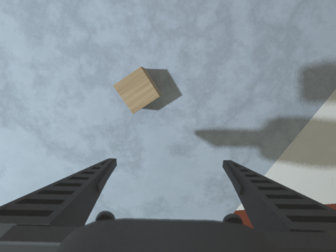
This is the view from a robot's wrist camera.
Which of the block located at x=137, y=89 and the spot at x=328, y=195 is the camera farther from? The spot at x=328, y=195 is more distant.
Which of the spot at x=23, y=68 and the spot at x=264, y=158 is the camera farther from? The spot at x=264, y=158 is more distant.
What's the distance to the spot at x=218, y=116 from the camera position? 199 mm from the camera.
